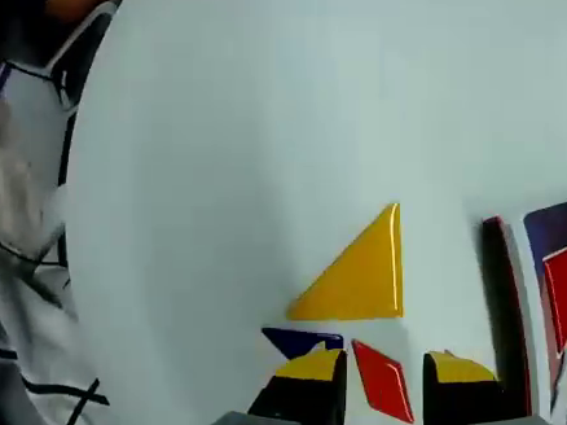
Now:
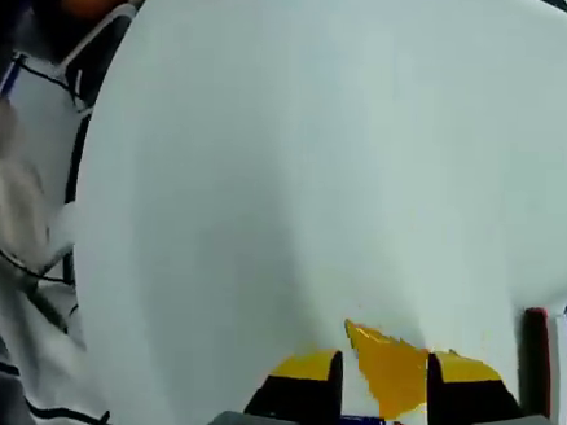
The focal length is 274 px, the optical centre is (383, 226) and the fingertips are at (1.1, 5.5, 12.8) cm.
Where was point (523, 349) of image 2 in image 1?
[485, 266]
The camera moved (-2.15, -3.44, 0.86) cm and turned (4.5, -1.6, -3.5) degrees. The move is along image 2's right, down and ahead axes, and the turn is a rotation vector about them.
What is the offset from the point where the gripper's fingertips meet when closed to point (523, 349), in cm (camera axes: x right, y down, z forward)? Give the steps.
Match in image 1: (485, 266)
Lens distortion: too large to triangulate
Depth by eye: about 13.4 cm
Right of the camera: about 8.2 cm
Down from the camera: about 7.2 cm
From the fingertips = (right, down, depth) - fingertips = (8.2, 7.2, 13.4) - (1.1, 5.5, 12.8) = (7.1, 1.7, 0.6) cm
Between the fingers? no
